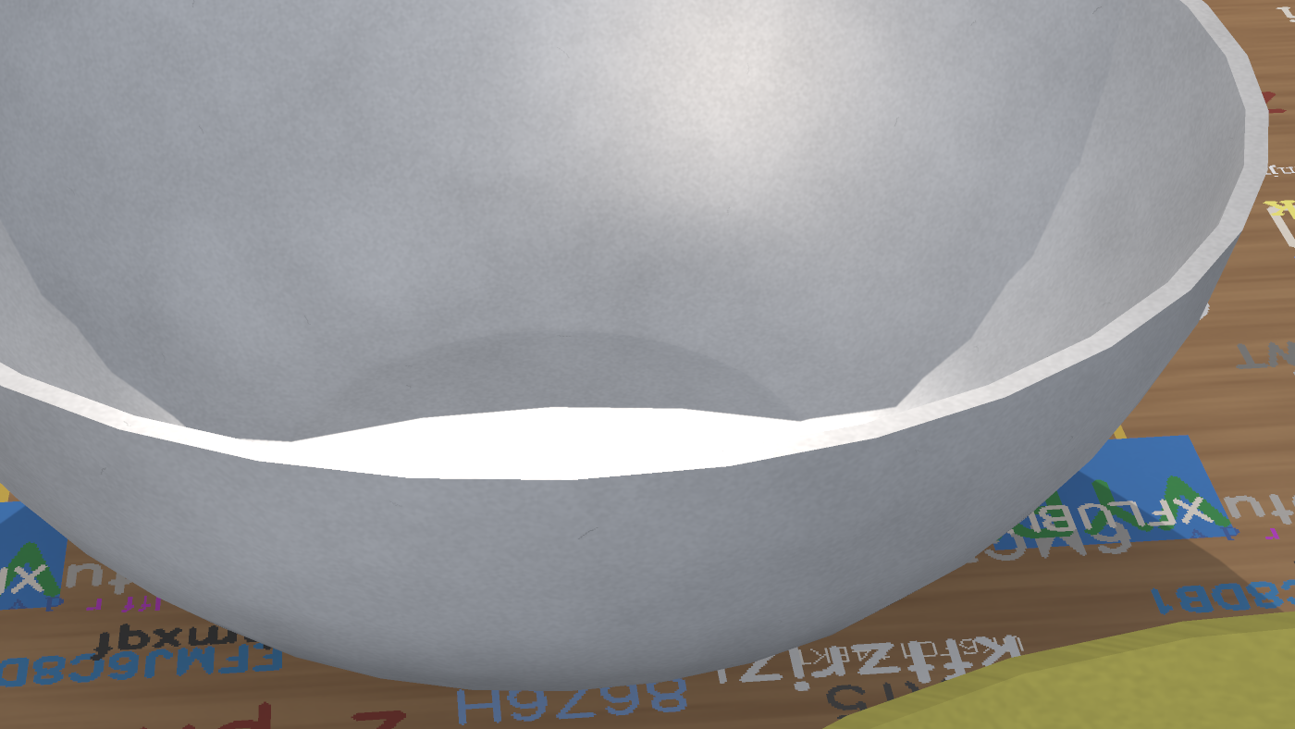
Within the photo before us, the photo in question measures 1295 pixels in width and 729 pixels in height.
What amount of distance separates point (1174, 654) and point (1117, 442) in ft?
0.39

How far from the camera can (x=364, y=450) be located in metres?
0.41

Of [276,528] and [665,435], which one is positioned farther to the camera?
[665,435]

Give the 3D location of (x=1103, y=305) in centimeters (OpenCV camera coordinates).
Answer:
(6.4, -0.8, 38.5)

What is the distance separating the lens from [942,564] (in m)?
0.33

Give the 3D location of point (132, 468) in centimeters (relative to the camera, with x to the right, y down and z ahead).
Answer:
(-5.6, 1.1, 30.0)

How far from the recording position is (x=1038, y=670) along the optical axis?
0.30 metres

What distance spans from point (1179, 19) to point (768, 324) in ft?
0.27

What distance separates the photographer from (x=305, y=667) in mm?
369

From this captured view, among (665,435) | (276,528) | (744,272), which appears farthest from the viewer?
(744,272)

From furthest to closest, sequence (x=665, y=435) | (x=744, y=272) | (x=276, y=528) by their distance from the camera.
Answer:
(x=744, y=272), (x=665, y=435), (x=276, y=528)

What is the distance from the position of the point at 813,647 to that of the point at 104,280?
122 mm

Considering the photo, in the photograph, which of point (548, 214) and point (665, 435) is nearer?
point (665, 435)

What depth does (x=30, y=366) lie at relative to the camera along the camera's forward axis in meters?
0.39

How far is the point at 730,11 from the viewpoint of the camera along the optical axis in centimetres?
45.0

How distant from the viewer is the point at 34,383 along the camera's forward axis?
11.93 inches

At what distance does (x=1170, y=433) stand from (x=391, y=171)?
0.434 ft

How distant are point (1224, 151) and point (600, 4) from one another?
12.7 cm

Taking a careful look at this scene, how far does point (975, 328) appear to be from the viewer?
0.41 metres

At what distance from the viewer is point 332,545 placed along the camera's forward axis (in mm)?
298

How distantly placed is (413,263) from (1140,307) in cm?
15.8

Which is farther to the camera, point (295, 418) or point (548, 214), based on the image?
point (548, 214)

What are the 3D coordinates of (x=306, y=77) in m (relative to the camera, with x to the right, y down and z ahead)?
(-0.055, -0.047, 0.444)
